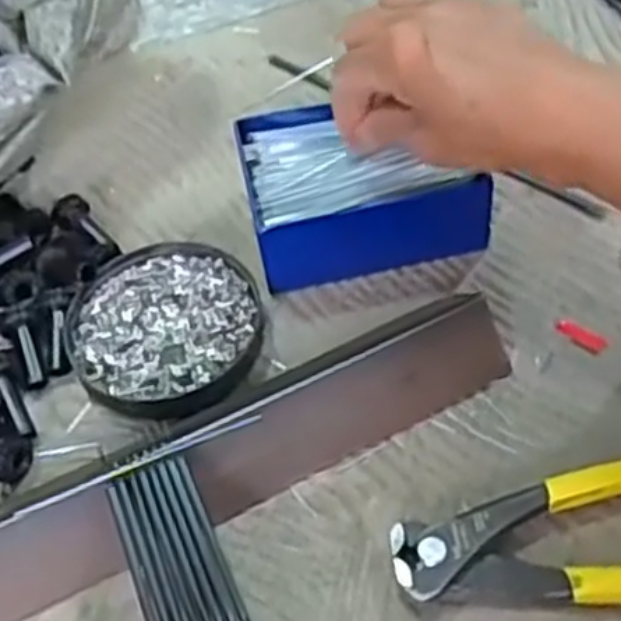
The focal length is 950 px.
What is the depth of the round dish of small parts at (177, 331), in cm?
42.3
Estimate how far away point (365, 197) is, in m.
0.432
